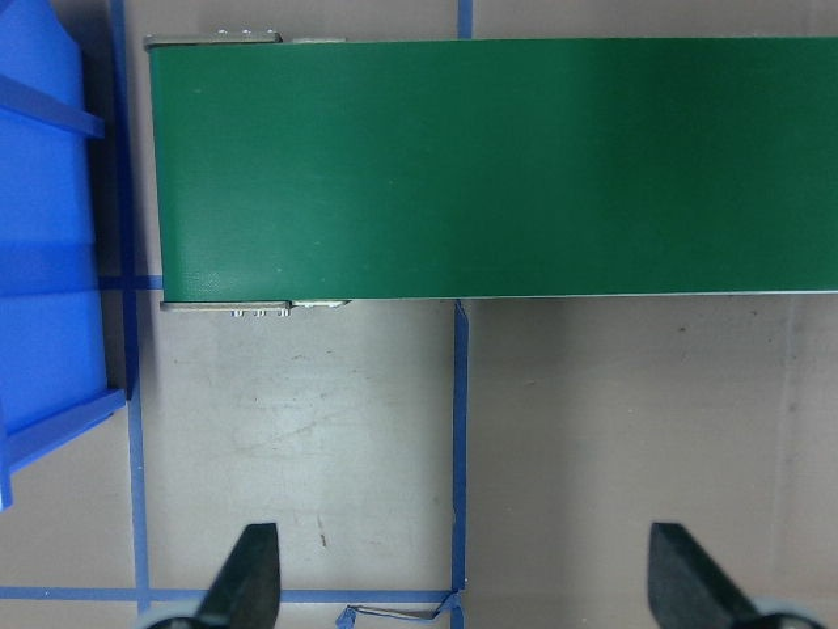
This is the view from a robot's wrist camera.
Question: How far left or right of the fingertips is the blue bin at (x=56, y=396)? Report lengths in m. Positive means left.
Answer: 0.242

